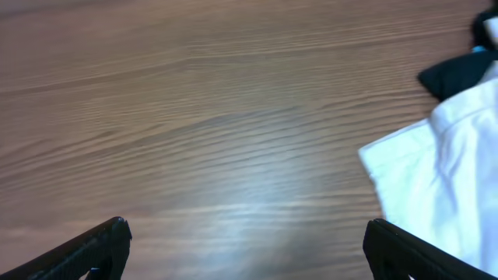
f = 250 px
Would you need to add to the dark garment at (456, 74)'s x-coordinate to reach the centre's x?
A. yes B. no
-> B
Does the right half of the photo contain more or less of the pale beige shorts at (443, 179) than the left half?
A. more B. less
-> A
